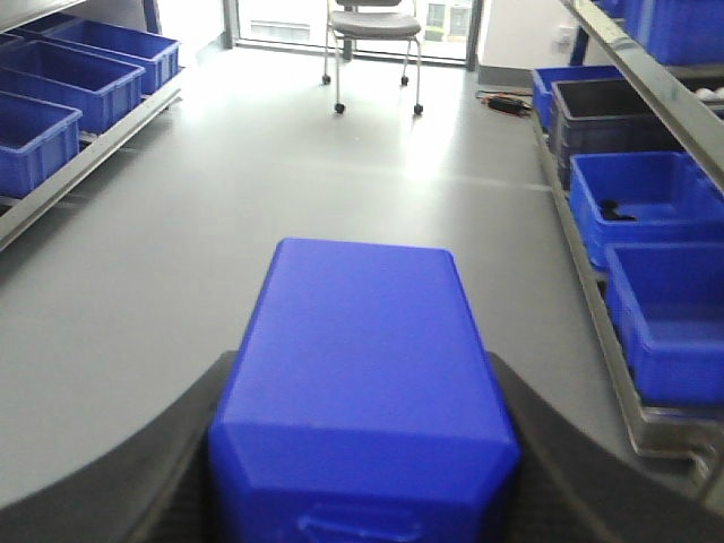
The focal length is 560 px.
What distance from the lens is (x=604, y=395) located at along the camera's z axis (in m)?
1.433

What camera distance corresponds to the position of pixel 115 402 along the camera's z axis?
53.59 inches

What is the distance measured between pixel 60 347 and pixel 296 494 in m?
1.646

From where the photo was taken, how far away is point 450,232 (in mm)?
2057

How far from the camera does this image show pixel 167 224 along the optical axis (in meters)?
2.027

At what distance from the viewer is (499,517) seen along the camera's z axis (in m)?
0.083

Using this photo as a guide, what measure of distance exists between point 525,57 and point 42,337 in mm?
3003

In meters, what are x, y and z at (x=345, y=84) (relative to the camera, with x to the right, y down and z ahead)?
(-0.099, -1.028, 3.418)

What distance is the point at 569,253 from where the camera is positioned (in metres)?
1.964

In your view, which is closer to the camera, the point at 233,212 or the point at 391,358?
the point at 391,358

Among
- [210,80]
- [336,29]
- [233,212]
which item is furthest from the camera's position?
[210,80]

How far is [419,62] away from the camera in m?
3.103

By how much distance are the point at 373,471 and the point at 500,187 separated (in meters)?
2.382

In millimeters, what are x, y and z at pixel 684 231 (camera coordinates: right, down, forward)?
(799, -53, 1398)

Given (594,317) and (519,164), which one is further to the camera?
(519,164)

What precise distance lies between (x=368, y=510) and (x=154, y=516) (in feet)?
0.092

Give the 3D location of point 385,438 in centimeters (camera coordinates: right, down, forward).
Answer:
(0.4, 2.8, 8.5)

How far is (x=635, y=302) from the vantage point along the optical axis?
1.151m

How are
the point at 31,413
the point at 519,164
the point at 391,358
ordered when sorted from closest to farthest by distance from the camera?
the point at 391,358
the point at 31,413
the point at 519,164

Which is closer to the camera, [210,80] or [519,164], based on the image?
[519,164]

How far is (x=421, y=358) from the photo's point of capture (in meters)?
0.105

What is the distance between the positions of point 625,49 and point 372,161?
50.81 inches

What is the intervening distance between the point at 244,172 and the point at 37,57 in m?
0.939
